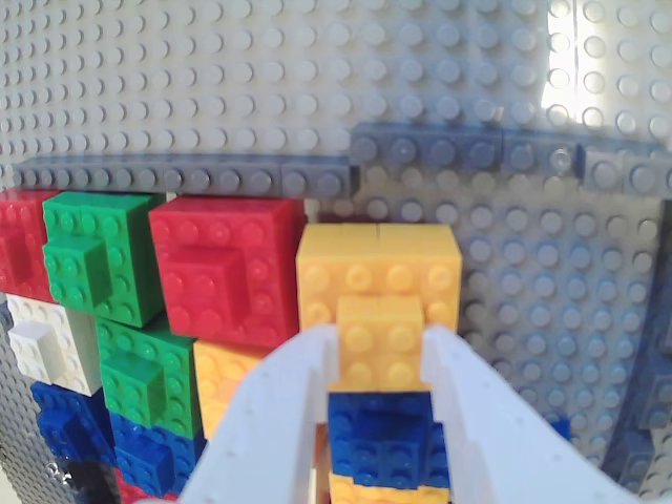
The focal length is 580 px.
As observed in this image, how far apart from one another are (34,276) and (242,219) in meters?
0.083

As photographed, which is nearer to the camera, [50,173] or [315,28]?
[315,28]

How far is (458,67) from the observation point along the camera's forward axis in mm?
123

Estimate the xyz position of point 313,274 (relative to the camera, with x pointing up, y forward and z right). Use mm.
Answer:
(-9, 114, -11)

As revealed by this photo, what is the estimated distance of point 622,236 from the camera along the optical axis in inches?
4.91

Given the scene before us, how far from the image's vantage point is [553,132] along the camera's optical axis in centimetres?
12.2

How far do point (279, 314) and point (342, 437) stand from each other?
3.6 cm

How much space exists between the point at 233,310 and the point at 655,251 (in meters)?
0.100

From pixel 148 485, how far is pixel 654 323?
0.152 m

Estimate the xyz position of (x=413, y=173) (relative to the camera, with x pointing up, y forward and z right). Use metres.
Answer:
(0.013, 0.134, 0.010)

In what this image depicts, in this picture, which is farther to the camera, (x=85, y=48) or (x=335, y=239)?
(x=85, y=48)

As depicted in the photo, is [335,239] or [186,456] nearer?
[335,239]

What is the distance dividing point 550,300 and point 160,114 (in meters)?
0.113

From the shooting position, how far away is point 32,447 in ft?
0.762

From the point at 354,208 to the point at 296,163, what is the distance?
1.9 centimetres

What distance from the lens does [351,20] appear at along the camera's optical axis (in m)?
0.126

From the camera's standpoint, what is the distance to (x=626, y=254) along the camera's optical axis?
0.412 ft

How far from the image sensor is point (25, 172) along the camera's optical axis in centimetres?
15.4

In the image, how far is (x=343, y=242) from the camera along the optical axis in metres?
0.122

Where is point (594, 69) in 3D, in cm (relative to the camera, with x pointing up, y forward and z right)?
(3.6, 11.5, 5.1)

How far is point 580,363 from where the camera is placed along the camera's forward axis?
137mm
